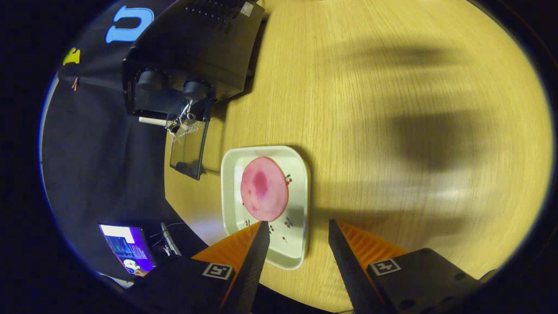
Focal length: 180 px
1. How far from the camera would you say the white square plate at (298,166) is? Tell me briefly.
The z-distance from the camera to the white square plate at (298,166) is 18.2 centimeters.
2. How far from the camera would you say the surface at (242,252) is? Tell me briefly.
The z-distance from the camera to the surface at (242,252) is 9.3 centimeters.
3. How far from the camera would you say the black toaster oven at (199,53) is? Tell me briefly.
The z-distance from the camera to the black toaster oven at (199,53) is 17.1 centimeters.
4. How far from the camera would you say the surface at (214,30) is? Tell me briefly.
The z-distance from the camera to the surface at (214,30) is 17.3 centimeters.
